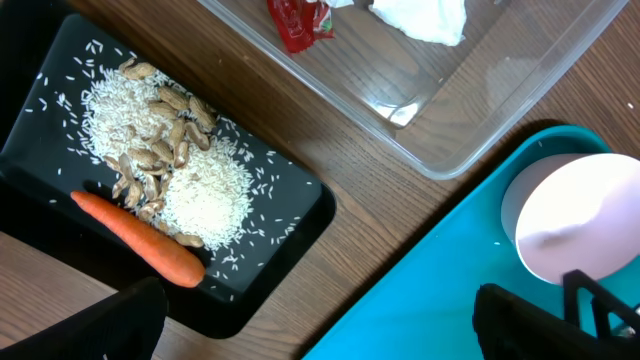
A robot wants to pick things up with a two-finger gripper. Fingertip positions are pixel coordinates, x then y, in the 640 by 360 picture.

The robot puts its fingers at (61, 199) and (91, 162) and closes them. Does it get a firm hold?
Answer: No

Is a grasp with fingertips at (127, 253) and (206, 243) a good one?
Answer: No

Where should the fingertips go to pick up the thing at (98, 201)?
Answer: [[125, 247], [155, 213]]

